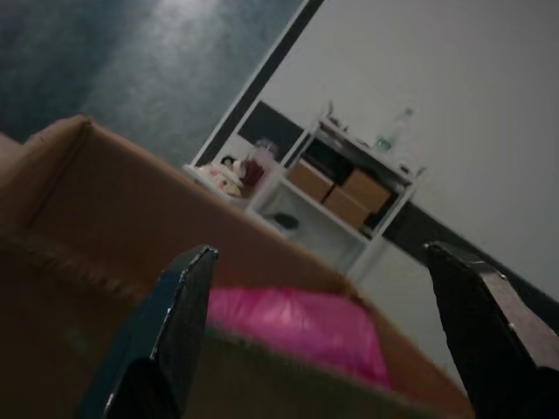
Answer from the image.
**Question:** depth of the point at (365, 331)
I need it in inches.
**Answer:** 15

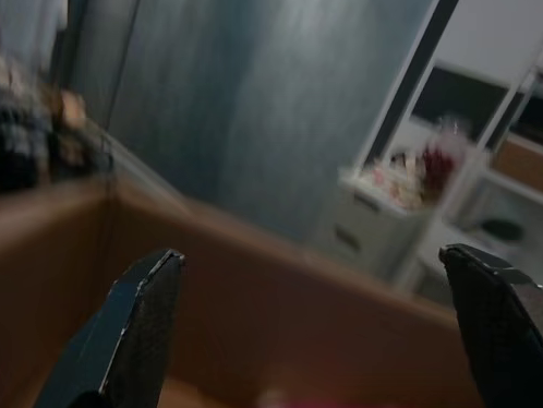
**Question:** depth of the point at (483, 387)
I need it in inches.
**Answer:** 4

